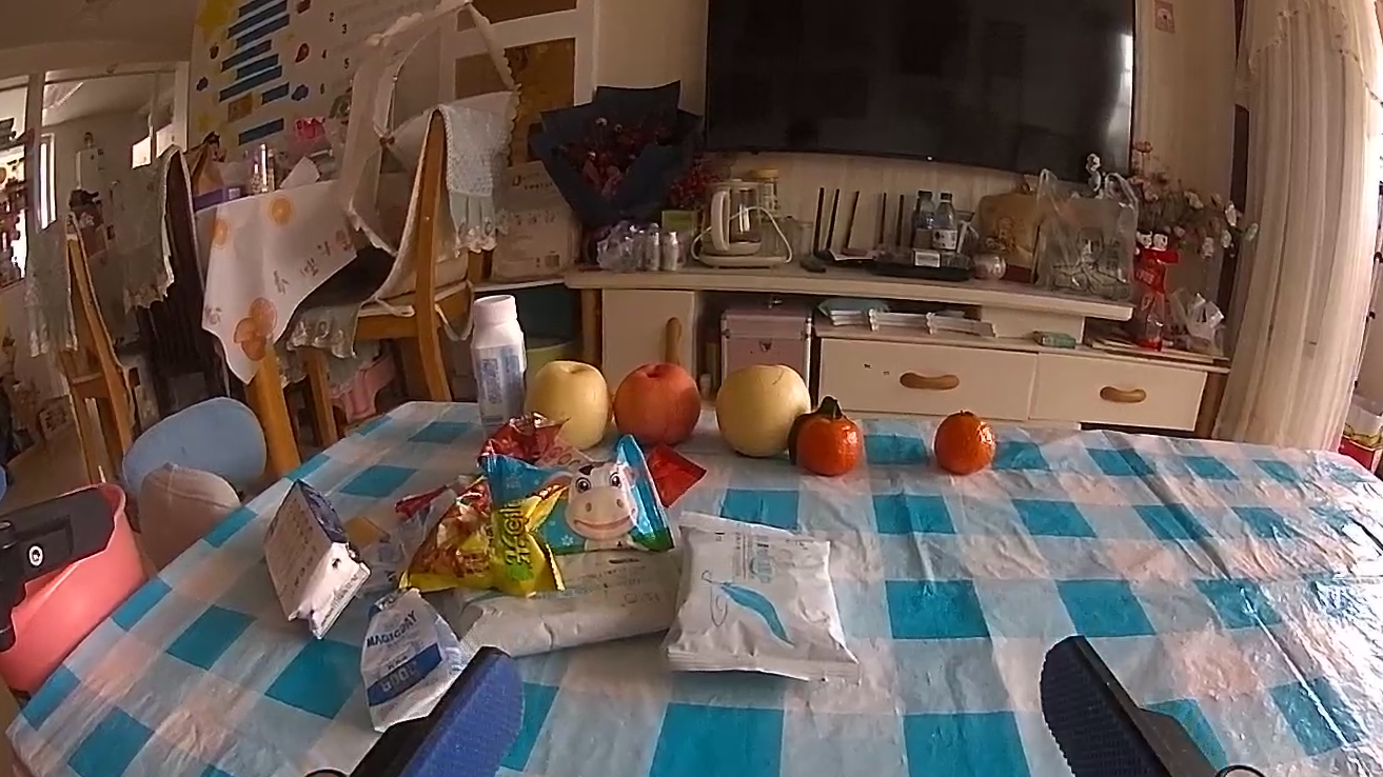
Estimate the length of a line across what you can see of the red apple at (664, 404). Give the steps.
Actual size ≈ 7.7 cm
Endpoints: (613, 404), (700, 404)
Size in the image = 700 - 613 = 87 px
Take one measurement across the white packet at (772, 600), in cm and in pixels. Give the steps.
Actual size ≈ 8.1 cm
Endpoints: (680, 591), (835, 607)
Size in the image = √((835 - 680)² + (607 - 591)²) = 156 px
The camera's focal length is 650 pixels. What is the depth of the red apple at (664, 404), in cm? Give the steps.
Depth = focal length × actual size / size in the image = 650 × 7.7 / 87 = 57.5 cm
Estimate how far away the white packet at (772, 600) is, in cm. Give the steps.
Depth = focal length × actual size / size in the image = 650 × 8.1 / 156 = 33.8 cm
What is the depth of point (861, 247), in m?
1.76
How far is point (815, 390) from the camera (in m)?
1.60
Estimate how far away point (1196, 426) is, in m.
1.59
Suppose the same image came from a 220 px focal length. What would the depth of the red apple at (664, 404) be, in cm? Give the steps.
Depth = focal length × actual size / size in the image = 220 × 7.7 / 87 = 19.5 cm
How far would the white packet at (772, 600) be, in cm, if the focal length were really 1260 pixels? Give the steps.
Depth = focal length × actual size / size in the image = 1260 × 8.1 / 156 = 65.4 cm
